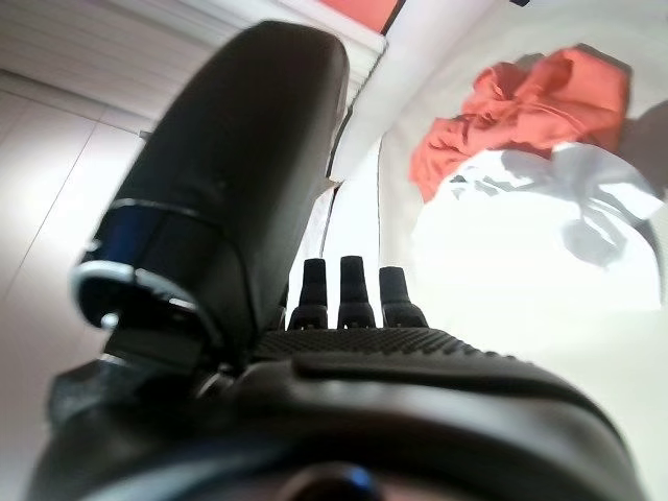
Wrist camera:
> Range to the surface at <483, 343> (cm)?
38.1
